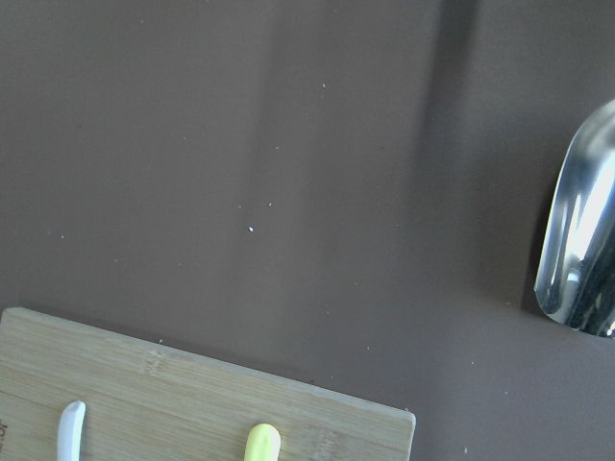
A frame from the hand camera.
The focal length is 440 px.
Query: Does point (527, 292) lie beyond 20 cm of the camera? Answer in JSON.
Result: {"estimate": true}
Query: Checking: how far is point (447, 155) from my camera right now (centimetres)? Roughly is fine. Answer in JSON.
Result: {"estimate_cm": 30}
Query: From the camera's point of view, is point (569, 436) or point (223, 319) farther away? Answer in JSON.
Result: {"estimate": "point (223, 319)"}
